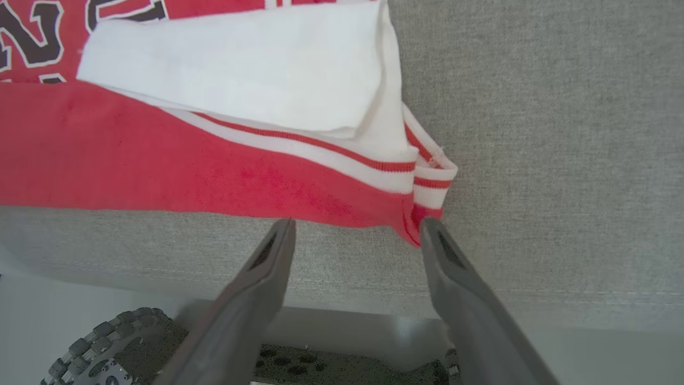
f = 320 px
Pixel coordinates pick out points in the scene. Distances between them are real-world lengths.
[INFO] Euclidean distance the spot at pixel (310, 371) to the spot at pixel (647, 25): 41.7 cm
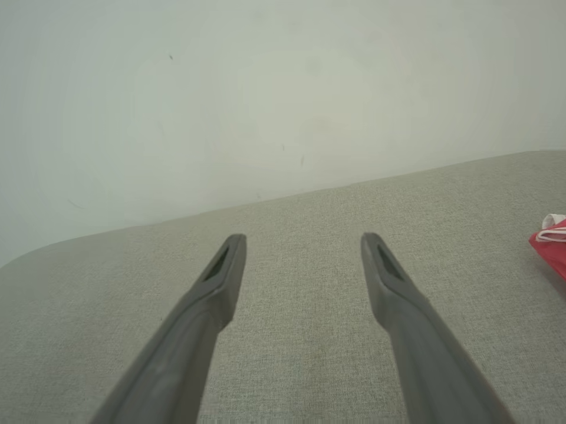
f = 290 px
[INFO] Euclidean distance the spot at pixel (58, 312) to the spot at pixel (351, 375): 34.6 cm
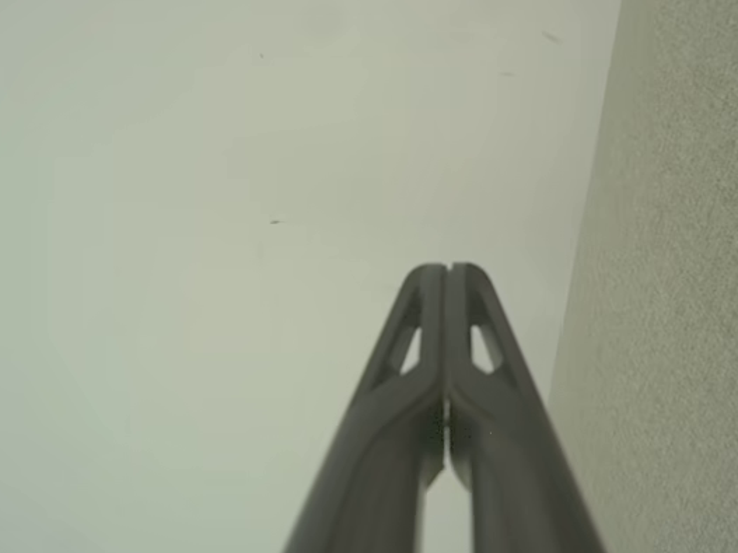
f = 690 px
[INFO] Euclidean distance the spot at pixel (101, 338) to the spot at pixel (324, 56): 32.6 cm
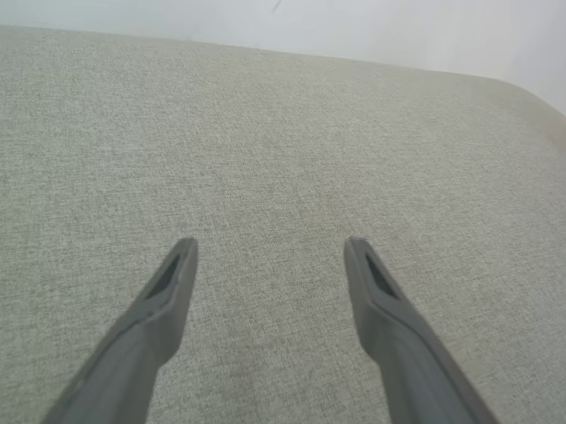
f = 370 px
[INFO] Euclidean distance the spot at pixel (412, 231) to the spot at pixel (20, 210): 20.5 cm
